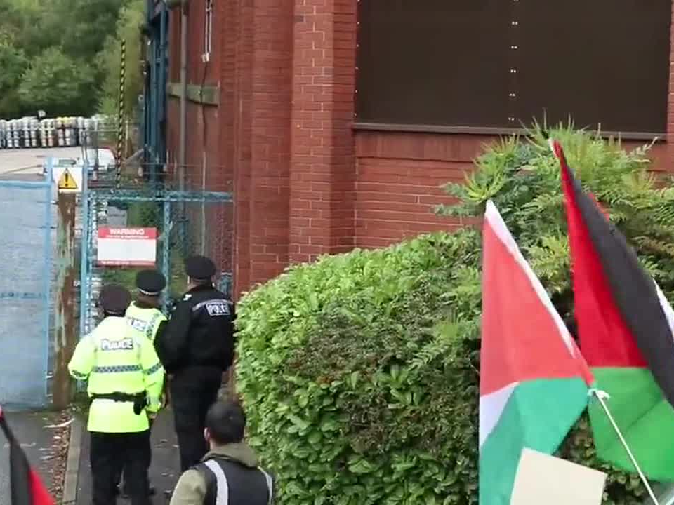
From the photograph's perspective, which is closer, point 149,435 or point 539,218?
point 539,218

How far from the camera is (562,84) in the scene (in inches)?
442

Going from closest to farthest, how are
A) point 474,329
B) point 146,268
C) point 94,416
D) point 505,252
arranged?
point 505,252, point 474,329, point 94,416, point 146,268

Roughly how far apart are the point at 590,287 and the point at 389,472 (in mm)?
3249

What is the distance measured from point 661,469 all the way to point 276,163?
28.3 ft

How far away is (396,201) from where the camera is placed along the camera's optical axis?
11837mm

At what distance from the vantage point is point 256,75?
12.9 meters

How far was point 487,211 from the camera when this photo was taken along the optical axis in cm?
518

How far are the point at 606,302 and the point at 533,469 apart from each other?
0.56 m

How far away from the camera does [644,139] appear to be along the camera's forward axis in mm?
10754

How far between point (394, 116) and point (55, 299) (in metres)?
4.19

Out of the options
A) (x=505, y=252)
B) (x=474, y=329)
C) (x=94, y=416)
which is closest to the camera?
(x=505, y=252)

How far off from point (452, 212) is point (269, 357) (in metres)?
1.25

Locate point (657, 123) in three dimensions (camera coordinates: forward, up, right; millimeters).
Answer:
(10879, 920, 2288)

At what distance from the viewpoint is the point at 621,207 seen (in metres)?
7.72

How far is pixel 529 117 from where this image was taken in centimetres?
1136

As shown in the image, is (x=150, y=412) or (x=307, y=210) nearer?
(x=150, y=412)

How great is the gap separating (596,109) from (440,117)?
121 cm

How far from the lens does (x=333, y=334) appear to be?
305 inches

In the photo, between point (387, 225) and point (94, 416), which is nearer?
point (94, 416)

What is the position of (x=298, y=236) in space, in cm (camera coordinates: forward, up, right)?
(1220, 13, -31)

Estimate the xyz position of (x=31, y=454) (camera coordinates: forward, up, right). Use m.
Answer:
(12.44, -1.65, -2.50)

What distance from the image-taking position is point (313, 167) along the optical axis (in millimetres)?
11968
